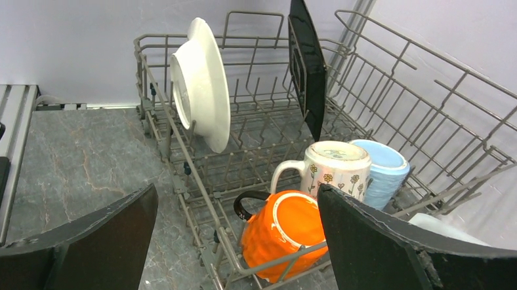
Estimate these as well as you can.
Calling sorted(objects, key=lambda o: o.y) on pixel coordinates with y pointing down, which is first, the orange mug at x=285, y=228 or the patterned mug at x=334, y=163?
A) the orange mug
B) the patterned mug
Answer: B)
If you slide a sheet of paper up over the printed photo from its bottom edge, which of the orange mug at x=285, y=228 or the patterned mug at x=334, y=163 gets hidden first?
A) the patterned mug
B) the orange mug
Answer: B)
Suppose the orange mug at x=285, y=228 were carried across to the other side of the gripper. Would the gripper then be to the right of it, as the camera sees it?
A) no
B) yes
Answer: B)
